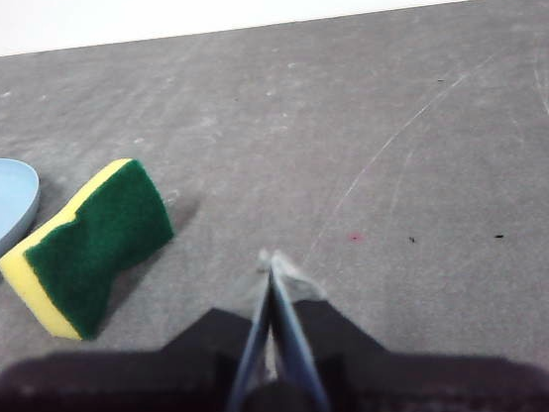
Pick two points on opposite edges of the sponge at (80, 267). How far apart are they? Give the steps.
Actual span ≈ 10.4 cm
Opposite edges: (31, 311), (159, 198)
Span in the image = √((159 − 31)² + (311 − 198)²) = 171 px
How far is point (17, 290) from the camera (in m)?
0.241
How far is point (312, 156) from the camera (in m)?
0.393
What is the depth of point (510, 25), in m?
0.577
